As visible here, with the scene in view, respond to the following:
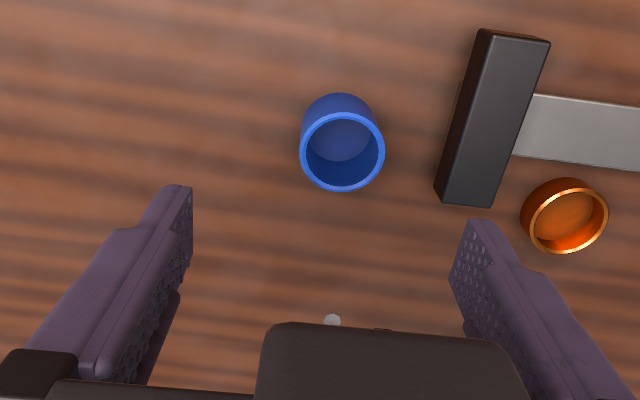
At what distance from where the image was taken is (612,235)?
0.269m

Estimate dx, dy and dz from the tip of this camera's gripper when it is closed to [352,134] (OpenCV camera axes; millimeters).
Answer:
(14, -47, 75)

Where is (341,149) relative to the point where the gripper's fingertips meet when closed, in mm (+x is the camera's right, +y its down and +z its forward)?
(9, -40, 79)

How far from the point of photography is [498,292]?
12.1 centimetres

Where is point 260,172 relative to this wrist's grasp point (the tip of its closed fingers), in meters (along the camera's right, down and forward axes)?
(-0.036, -0.028, 0.088)

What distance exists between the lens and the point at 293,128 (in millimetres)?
234

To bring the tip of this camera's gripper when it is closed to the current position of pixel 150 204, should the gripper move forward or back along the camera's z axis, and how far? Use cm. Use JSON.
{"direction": "back", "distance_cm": 2.3}

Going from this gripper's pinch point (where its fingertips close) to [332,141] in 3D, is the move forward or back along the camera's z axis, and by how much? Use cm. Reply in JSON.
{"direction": "forward", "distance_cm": 7.7}

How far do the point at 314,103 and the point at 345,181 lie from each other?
0.142ft

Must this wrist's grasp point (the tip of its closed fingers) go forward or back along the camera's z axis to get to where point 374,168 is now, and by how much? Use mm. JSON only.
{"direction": "forward", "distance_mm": 51}

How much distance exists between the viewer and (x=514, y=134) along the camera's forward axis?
0.693 ft

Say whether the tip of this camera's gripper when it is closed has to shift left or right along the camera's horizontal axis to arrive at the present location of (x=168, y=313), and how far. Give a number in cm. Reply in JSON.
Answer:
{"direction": "left", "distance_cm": 4.6}

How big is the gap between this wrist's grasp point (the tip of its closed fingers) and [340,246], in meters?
0.114

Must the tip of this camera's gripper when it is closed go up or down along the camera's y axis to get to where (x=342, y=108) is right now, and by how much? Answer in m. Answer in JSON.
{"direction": "up", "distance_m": 0.054}

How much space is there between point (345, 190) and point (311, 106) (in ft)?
0.156

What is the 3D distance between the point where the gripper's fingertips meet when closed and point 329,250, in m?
0.115

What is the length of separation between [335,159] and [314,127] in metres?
0.045

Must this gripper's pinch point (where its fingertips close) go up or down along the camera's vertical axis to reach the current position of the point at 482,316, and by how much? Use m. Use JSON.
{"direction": "down", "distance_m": 0.023}

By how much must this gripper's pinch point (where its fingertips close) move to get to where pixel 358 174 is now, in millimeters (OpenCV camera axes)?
(16, -25, 61)

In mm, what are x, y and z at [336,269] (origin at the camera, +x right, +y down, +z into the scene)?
(10, 44, 279)
